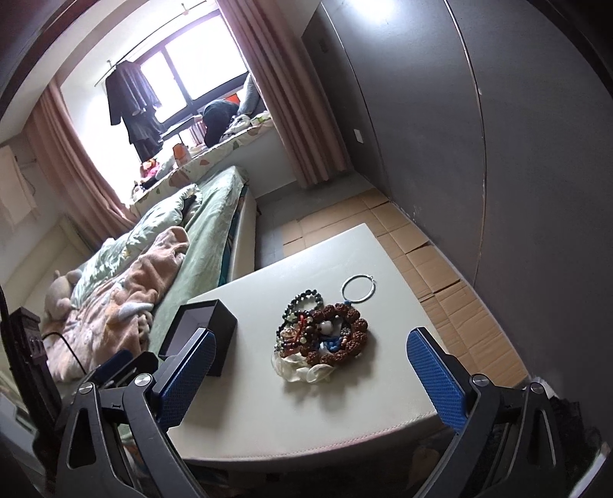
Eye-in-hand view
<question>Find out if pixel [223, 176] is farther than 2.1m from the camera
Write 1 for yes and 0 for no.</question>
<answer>0</answer>
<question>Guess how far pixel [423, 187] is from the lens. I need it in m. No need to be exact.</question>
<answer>It's roughly 0.79m from the lens.</answer>
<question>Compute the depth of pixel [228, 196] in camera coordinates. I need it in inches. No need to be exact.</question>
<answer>Depth: 44in.</answer>
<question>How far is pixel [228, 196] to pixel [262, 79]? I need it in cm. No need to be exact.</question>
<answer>Looks like 86cm.</answer>
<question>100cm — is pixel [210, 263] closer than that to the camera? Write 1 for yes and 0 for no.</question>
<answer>1</answer>
